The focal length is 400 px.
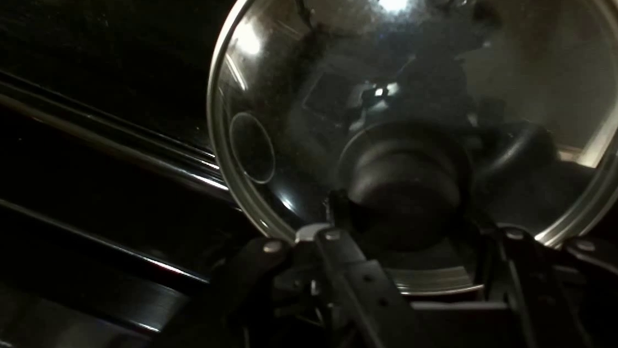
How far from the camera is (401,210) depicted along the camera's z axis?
15.4 centimetres

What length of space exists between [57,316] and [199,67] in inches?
7.16

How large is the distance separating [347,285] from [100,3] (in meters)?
0.29

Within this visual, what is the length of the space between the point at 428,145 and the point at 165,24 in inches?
8.50

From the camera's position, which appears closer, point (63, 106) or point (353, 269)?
point (353, 269)

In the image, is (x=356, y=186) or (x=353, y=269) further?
(x=356, y=186)

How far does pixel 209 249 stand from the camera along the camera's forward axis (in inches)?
12.01

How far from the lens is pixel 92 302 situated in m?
0.24

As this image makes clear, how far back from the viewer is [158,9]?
0.28 metres

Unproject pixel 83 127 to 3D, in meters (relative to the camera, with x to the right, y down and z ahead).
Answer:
(-0.181, -0.037, 0.335)

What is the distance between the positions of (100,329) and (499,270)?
21.0 centimetres

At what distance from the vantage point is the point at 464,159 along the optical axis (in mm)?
166

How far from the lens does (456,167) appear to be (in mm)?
162

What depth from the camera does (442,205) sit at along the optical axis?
151 mm

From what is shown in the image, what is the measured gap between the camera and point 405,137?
6.58 inches

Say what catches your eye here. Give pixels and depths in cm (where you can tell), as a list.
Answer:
- glass lid (431,89)
- dark knob (406,183): 15.0 cm

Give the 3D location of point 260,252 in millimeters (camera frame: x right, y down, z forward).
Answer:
(-14, 22, 116)

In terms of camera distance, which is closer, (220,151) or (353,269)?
(353,269)
